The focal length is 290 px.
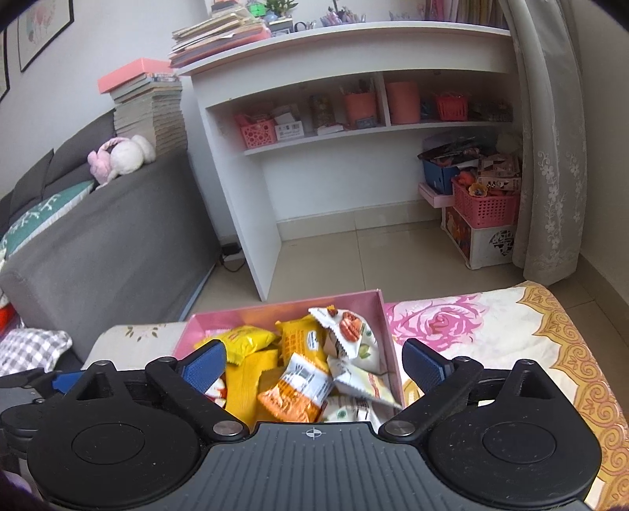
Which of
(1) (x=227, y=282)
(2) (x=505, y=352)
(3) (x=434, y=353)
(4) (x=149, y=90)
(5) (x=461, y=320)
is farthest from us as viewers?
(1) (x=227, y=282)

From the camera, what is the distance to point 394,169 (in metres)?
1.09

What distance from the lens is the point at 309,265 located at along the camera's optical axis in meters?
1.10

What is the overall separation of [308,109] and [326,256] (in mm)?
554

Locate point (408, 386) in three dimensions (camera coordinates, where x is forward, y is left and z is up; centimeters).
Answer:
(27.5, -9.6, -11.8)

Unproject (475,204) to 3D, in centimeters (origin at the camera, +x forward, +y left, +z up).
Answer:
(73.9, -46.1, 19.3)

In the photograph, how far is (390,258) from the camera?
103.6 centimetres

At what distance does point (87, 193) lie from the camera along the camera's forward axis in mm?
682

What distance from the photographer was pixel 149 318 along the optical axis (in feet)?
2.34

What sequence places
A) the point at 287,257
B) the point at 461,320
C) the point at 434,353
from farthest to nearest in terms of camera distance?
1. the point at 287,257
2. the point at 461,320
3. the point at 434,353

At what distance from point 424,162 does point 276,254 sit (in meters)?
0.69

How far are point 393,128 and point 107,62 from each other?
122.3 centimetres

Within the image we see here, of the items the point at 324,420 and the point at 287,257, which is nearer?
the point at 324,420

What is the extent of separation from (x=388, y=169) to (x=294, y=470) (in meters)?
1.18

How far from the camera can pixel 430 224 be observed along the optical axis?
3.844 ft

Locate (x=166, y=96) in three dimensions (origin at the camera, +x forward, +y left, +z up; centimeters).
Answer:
(78.1, 51.0, 60.4)

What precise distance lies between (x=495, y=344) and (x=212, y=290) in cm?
94.9

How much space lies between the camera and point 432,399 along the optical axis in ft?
0.22

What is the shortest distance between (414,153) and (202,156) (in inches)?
32.67

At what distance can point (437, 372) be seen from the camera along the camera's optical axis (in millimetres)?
94

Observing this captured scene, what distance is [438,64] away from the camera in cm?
52.1

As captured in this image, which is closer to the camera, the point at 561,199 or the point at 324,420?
the point at 324,420

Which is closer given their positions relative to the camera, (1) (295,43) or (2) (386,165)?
(1) (295,43)
